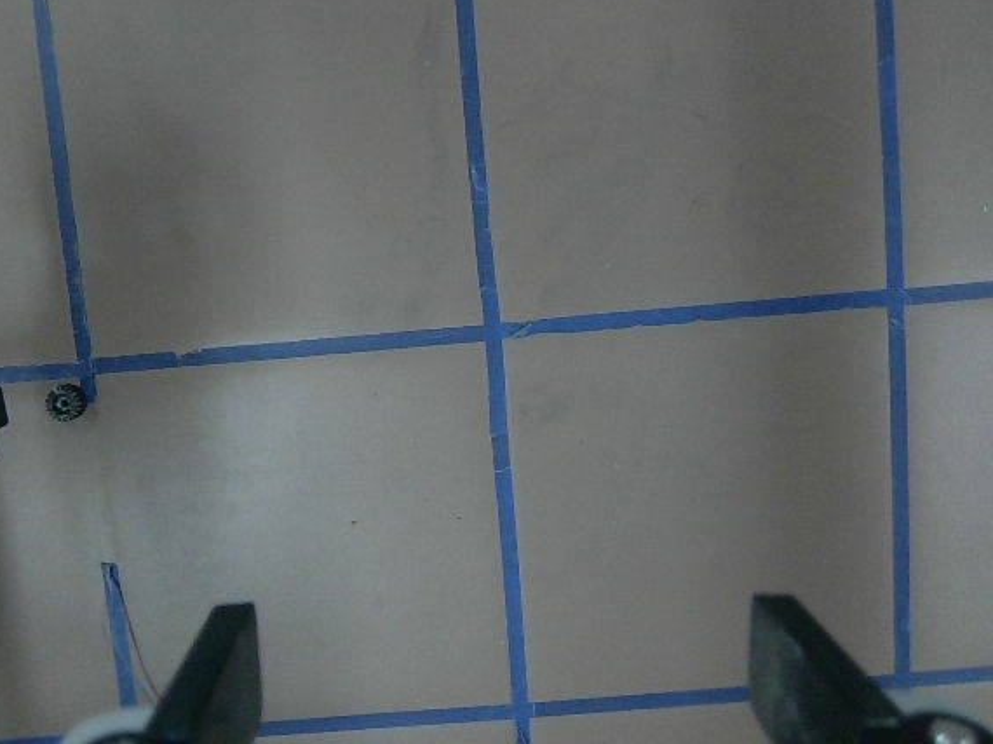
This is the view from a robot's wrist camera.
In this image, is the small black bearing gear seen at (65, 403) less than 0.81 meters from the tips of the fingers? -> Yes
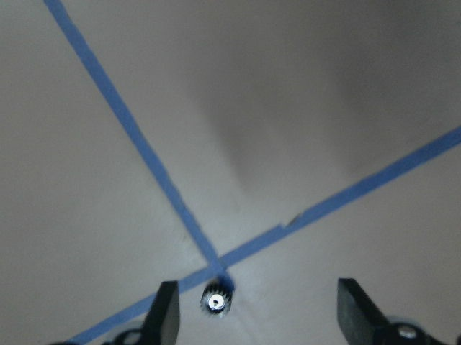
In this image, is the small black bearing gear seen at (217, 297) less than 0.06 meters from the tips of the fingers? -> No
